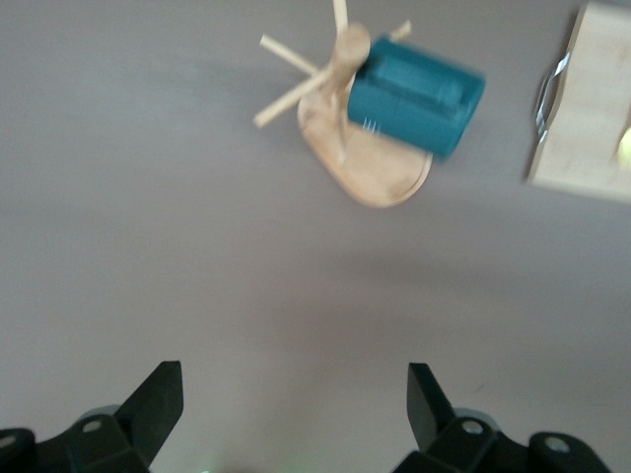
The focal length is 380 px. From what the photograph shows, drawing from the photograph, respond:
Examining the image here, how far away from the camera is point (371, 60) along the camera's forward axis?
30.0cm

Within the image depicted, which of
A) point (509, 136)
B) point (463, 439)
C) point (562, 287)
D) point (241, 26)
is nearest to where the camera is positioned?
point (463, 439)

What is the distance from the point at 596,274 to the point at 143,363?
76.1cm

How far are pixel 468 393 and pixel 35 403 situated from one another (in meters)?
0.739

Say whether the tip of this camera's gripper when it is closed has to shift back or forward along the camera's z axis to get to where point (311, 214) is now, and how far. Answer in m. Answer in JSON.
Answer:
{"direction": "forward", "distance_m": 0.415}

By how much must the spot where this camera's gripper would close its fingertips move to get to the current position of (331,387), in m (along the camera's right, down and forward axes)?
(0.033, 0.190, 0.489)

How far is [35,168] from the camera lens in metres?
0.547

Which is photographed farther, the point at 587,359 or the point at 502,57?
the point at 587,359

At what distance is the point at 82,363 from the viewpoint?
623 mm

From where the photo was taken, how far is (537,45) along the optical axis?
0.535 metres

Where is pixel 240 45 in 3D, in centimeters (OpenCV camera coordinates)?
(-10.8, -26.7, 52.1)

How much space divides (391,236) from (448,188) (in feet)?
0.362

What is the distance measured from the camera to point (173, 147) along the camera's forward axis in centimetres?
54.8

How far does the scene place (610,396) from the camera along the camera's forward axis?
68.0cm

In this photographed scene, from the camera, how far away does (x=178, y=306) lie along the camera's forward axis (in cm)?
60.6

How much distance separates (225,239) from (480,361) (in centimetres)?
47.4

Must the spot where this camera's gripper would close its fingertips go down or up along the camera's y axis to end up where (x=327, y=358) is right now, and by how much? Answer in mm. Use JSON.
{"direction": "down", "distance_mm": 134}

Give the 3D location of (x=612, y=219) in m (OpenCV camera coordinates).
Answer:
(0.466, -0.034, 0.600)

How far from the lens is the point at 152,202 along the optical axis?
56.5 centimetres

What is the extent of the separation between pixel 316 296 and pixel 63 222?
0.398 meters

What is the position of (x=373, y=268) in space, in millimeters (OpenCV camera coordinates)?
(86, 44, 604)

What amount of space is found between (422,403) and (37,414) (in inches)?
30.04

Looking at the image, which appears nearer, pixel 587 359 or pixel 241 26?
pixel 241 26

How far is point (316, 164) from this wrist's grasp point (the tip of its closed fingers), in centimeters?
43.5

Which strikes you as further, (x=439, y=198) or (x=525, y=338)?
(x=525, y=338)

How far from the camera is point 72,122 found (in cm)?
53.4

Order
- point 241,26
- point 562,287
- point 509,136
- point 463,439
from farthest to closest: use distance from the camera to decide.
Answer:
point 562,287
point 509,136
point 241,26
point 463,439
